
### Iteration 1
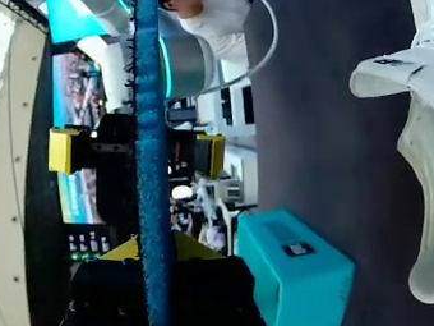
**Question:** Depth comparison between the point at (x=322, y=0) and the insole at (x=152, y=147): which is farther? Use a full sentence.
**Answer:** Between the point at (x=322, y=0) and the insole at (x=152, y=147), the greater distance from the camera belongs to the point at (x=322, y=0).

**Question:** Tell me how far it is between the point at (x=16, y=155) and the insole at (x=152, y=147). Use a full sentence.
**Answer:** From the point at (x=16, y=155) to the insole at (x=152, y=147) it is 6440 mm.

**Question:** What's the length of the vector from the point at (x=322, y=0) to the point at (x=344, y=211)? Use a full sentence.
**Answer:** Between the point at (x=322, y=0) and the point at (x=344, y=211), the distance is 372 mm.


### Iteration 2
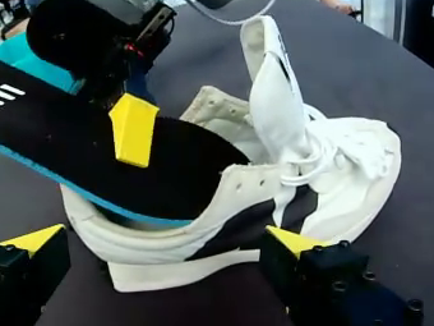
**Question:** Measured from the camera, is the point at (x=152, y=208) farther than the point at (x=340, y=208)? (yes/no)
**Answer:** no

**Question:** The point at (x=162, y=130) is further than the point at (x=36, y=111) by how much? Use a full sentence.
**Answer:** From the camera, the point at (x=162, y=130) is more distant than the point at (x=36, y=111) by 60 mm.

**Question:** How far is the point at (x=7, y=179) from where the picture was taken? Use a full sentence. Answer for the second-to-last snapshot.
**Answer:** The image puts the point at (x=7, y=179) at a depth of 4586 mm.

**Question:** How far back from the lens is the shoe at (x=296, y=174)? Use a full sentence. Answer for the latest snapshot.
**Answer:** The camera is separated from the shoe at (x=296, y=174) by 168 mm.


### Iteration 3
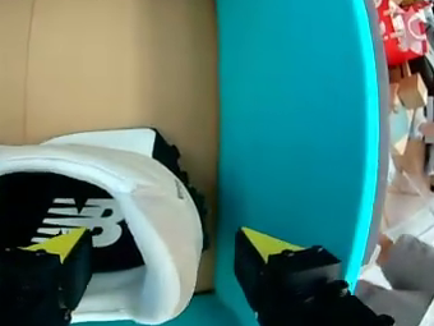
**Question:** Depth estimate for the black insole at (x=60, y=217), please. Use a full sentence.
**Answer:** The camera sees the black insole at (x=60, y=217) at a depth of 137 mm.

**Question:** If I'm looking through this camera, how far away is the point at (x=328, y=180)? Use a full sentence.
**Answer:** The point at (x=328, y=180) lies at roughly 101 mm from the camera.

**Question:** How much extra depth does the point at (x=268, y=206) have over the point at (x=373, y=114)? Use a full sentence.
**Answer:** In this image, the point at (x=268, y=206) is behind the point at (x=373, y=114) by roughly 64 mm.

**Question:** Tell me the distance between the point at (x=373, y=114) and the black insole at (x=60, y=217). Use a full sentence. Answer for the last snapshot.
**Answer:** The point at (x=373, y=114) and the black insole at (x=60, y=217) are 162 mm apart.

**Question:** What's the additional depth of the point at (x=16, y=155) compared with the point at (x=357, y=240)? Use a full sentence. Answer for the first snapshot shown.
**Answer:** The point at (x=16, y=155) sits deeper in the scene than the point at (x=357, y=240), by 4385 mm.

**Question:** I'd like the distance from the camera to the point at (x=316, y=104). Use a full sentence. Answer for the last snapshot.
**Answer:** The estimated depth of the point at (x=316, y=104) from the camera is 104 mm.

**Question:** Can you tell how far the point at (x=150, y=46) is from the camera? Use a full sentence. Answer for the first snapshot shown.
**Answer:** From the lens, the point at (x=150, y=46) is about 67 mm away.

